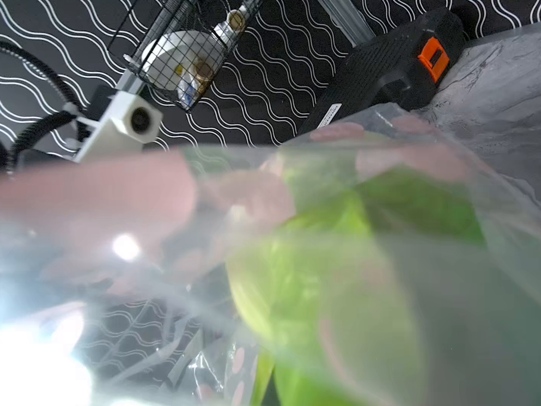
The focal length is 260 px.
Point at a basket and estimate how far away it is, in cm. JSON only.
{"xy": [175, 54], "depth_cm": 36.9}
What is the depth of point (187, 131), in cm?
54.0
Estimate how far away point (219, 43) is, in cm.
39.8
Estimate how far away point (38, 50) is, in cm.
42.8
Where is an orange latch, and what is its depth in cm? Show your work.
Location: (431, 49)
Edge pixels: (425, 45), (443, 71)
Apparent size = sqrt((443 - 425)^2 + (71 - 45)^2) = 32 px
Real size ≈ 4.8 cm
Distance from the camera = focal length * real size / apparent size = 260 * 4.8 / 32 = 39.0 cm
